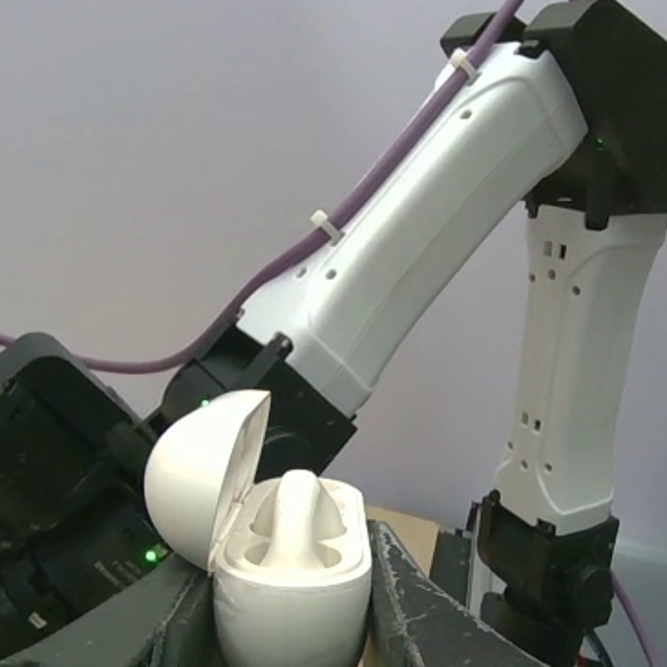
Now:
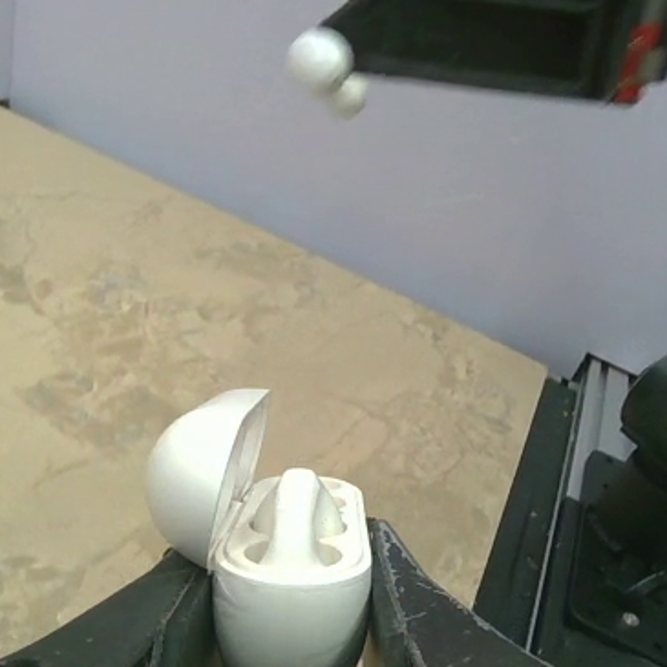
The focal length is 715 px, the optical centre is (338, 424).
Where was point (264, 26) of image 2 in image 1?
[135, 284]
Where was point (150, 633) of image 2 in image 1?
on the gripper
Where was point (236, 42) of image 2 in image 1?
[114, 300]
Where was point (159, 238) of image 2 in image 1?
hidden
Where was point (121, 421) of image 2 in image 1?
hidden
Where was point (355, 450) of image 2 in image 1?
hidden
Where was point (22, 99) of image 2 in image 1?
out of view
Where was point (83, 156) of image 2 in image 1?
out of view
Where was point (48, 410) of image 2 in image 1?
out of view
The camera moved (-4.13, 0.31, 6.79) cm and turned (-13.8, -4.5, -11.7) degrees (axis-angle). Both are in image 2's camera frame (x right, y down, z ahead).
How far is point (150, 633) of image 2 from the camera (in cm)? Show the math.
Match in image 1: it moves with the camera, so can't triangulate
Depth ≈ 8.6 cm
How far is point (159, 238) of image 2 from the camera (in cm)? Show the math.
Match in image 1: hidden, so can't triangulate
Depth ≈ 65.0 cm
